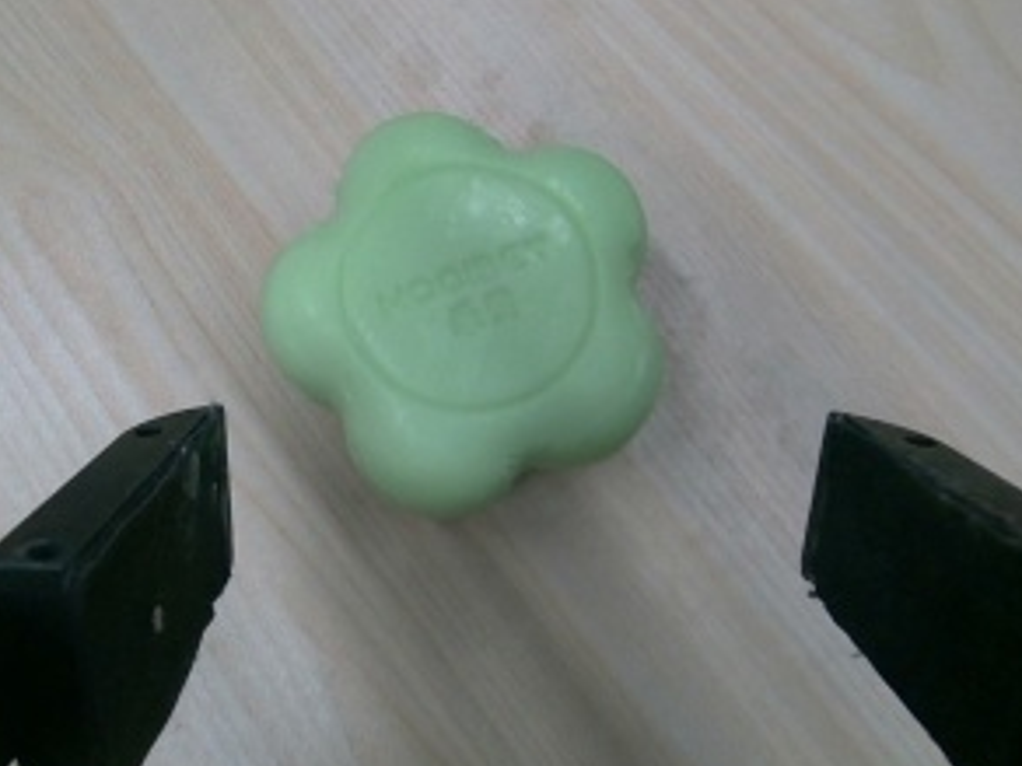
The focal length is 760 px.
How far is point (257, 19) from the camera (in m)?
0.16
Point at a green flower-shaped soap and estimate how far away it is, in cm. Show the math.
Location: (456, 327)
Opposite edges: (288, 373), (641, 229)
Apparent size = √((641 - 288)² + (373 - 229)²) = 381 px
Physical size ≈ 6.1 cm
Distance from the camera = focal length × physical size / apparent size = 760 × 6.1 / 381 = 12.2 cm
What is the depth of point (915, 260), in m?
0.15
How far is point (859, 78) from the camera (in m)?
0.16
